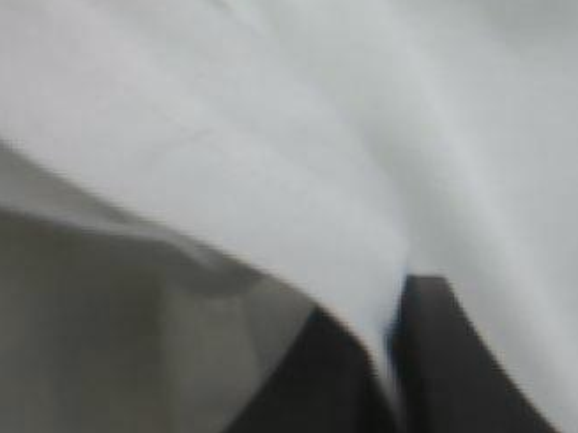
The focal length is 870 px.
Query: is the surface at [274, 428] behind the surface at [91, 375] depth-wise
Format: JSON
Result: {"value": false}
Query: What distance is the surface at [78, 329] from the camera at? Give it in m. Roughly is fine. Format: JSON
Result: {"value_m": 0.17}
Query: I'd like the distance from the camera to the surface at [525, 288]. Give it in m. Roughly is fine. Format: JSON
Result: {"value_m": 0.19}
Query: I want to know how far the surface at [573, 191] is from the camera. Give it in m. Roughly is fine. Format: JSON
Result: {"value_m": 0.19}
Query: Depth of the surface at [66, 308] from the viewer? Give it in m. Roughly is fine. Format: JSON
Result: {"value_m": 0.17}
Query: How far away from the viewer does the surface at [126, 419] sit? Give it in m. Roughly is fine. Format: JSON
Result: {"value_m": 0.17}
